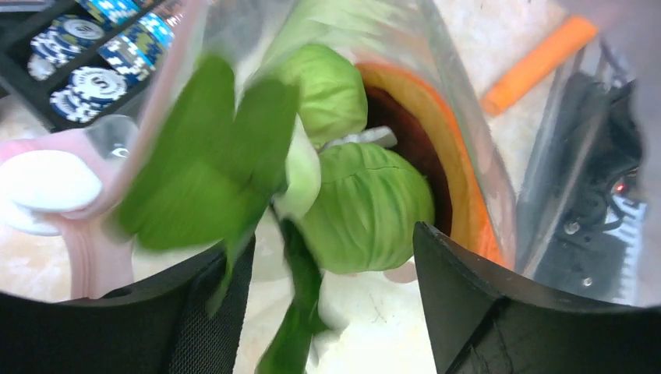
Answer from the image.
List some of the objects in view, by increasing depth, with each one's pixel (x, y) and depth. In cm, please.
poker chip: [121, 54]; 26.4 cm
poker chip: [59, 102]; 26.6 cm
poker chip: [70, 97]; 26.9 cm
poker chip: [148, 44]; 27.2 cm
poker chip: [98, 85]; 27.3 cm
poker chip: [153, 24]; 27.4 cm
poker chip: [42, 45]; 27.5 cm
poker chip: [75, 33]; 28.0 cm
poker chip: [40, 68]; 28.5 cm
orange carrot: [574, 33]; 37.7 cm

